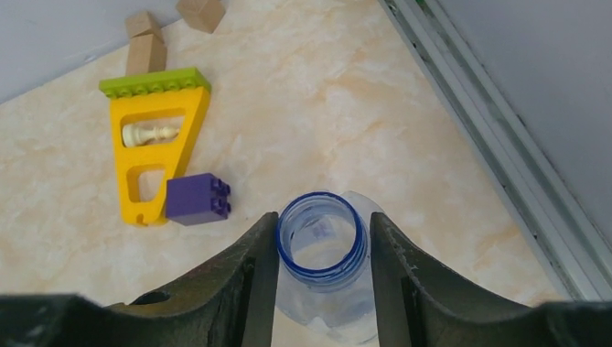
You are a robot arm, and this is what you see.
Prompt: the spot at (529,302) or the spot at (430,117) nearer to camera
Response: the spot at (529,302)

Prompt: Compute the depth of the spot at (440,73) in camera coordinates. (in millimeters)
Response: 350 mm

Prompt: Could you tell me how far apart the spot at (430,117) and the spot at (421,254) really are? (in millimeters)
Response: 244 mm

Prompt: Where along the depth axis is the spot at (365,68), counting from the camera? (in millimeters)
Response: 354 mm

